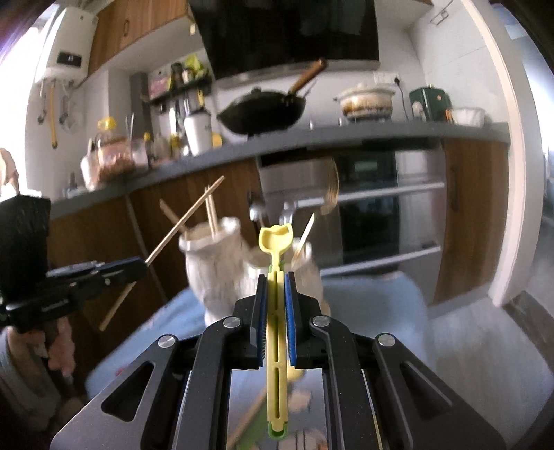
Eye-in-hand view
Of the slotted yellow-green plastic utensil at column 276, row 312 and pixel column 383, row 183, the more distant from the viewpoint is pixel column 383, row 183.
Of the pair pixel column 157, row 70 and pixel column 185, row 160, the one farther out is pixel column 157, row 70.
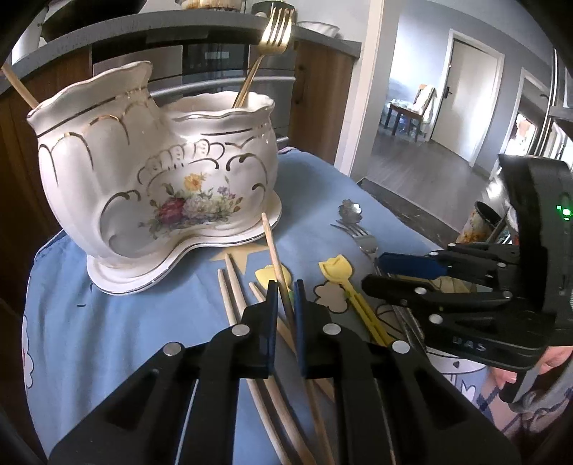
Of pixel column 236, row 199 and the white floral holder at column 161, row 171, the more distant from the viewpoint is pixel column 236, row 199.
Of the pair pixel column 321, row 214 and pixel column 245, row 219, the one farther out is pixel column 321, row 214.
